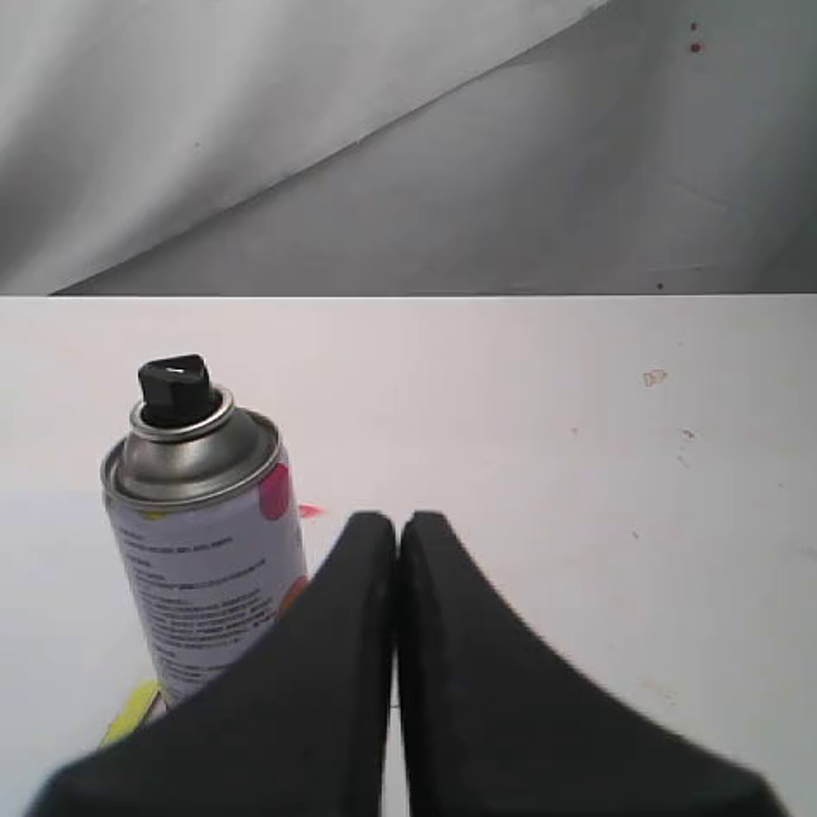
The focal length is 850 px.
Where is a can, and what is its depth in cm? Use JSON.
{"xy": [197, 482], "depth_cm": 25.9}
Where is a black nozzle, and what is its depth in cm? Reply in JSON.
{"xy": [182, 398], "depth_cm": 26.1}
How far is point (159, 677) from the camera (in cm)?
30.8
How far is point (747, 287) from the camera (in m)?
0.951
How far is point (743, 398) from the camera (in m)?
0.522
